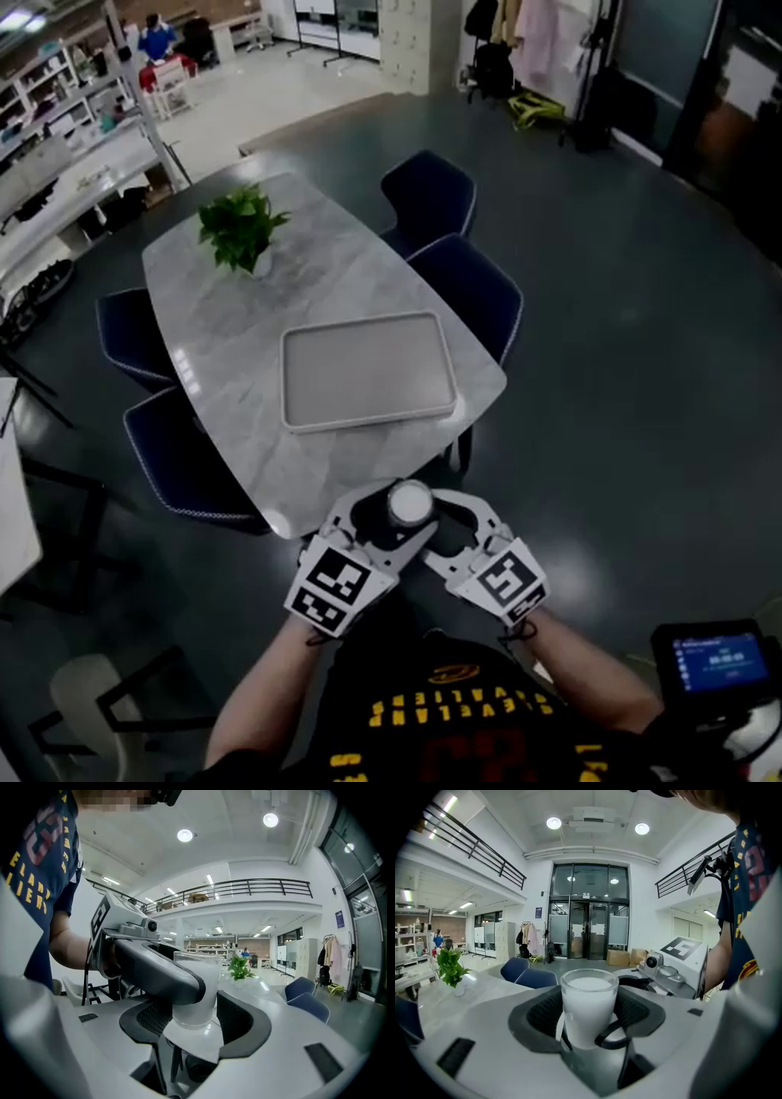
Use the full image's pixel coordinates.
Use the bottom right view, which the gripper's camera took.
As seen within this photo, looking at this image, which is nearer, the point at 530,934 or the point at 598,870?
the point at 530,934

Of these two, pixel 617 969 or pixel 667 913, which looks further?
pixel 667 913

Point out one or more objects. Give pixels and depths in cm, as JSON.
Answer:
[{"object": "cup", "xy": [588, 1007], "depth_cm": 6.5}]

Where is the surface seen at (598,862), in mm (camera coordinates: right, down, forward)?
(470, -3756, 3444)

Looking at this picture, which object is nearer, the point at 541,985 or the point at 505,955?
the point at 541,985

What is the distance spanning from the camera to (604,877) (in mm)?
3687

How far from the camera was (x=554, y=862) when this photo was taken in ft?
11.02

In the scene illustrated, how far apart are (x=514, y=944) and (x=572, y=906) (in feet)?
10.15

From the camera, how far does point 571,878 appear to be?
11.989ft

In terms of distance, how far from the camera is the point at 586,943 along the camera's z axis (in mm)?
3911

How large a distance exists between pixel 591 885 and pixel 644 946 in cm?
360.1

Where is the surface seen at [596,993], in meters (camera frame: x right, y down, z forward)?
(0.006, 0.039, 0.064)

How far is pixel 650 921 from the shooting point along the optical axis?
3522 mm

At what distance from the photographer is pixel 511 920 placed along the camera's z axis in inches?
135.08

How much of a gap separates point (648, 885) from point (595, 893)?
8.444ft

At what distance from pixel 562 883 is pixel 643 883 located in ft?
12.18

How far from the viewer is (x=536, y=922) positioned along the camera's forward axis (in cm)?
333.3

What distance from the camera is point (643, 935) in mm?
3575
